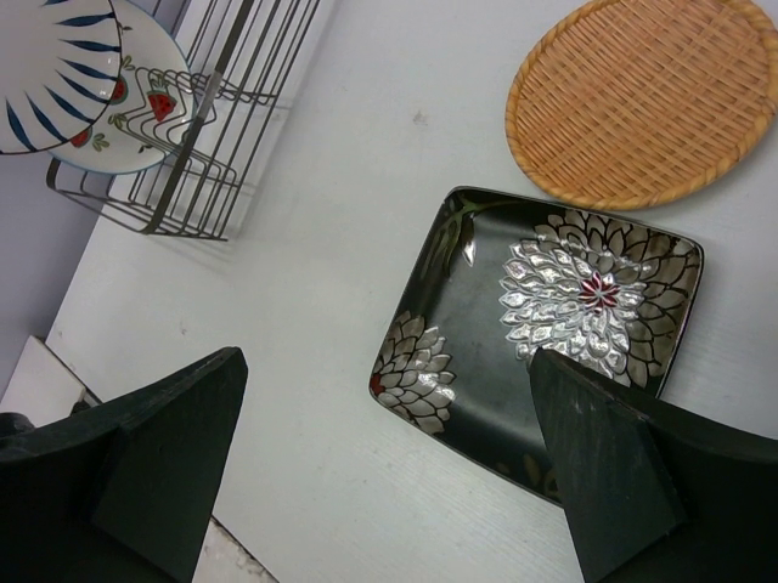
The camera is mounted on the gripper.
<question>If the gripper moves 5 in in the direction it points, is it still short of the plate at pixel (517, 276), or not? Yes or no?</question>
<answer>yes</answer>
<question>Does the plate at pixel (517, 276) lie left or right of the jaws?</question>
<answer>right</answer>
